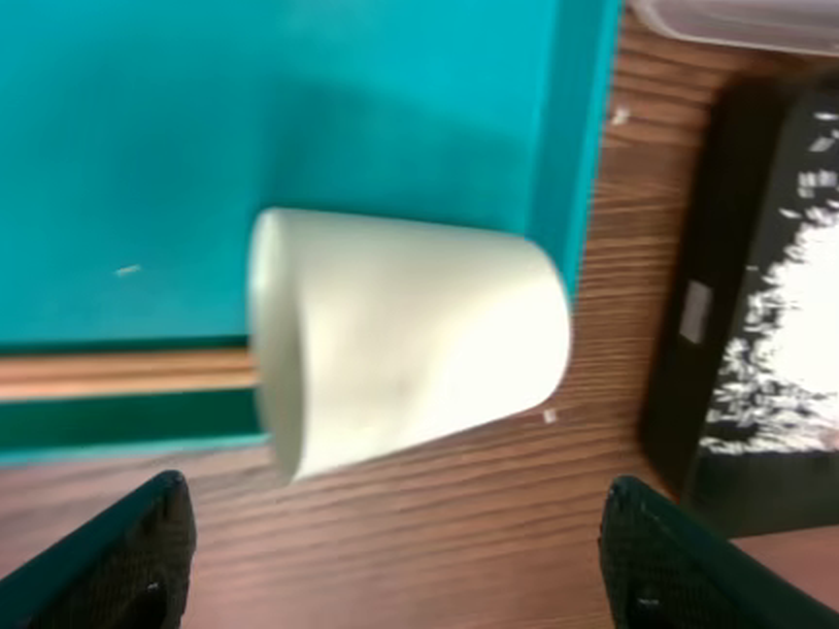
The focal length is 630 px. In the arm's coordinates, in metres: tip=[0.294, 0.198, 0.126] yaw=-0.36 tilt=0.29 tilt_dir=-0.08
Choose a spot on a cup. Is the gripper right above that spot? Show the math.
Cup: pixel (410, 321)
Going straight down, the gripper lands at: (319, 325)
Offset right in the image ≈ 0.024 m
Offset up in the image ≈ -0.003 m
Image right, in the arm's axes = (cos(yaw), sin(yaw)) = (cos(-0.36), sin(-0.36)) = (0.936, -0.352)
Image up, in the arm's axes = (-sin(yaw), cos(yaw)) = (0.352, 0.936)
Move = offset right · image right + offset up · image up = 0.024 · (0.936, -0.352) + (-0.003) · (0.352, 0.936) = (0.021, -0.011) m
New position = tip + move = (0.294, 0.198) + (0.021, -0.011) = (0.315, 0.187) m
Distance to move = √(0.021² + (-0.011)²) = 0.024 m
Lined up (within 0.02 m)? 0.024 ≥ 0.02, so no
